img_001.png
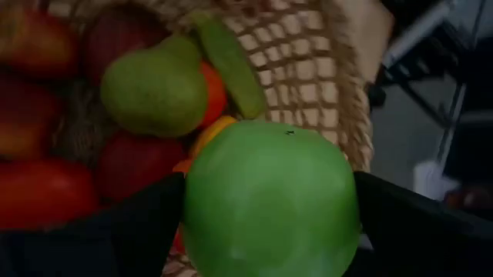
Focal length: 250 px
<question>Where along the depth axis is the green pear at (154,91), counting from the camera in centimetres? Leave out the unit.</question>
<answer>18.7</answer>
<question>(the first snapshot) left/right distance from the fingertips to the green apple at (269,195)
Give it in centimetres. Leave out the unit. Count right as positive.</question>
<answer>-0.3</answer>
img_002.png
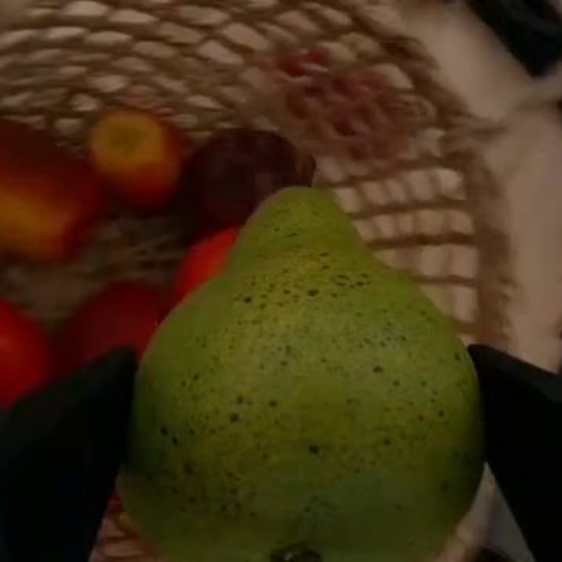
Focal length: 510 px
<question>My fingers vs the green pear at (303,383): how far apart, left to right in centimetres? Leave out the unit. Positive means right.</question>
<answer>-0.3</answer>
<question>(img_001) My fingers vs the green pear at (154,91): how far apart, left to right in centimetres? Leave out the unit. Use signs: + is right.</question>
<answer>-8.1</answer>
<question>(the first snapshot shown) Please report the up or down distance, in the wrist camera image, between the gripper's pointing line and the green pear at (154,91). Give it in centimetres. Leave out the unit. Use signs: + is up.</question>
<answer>2.7</answer>
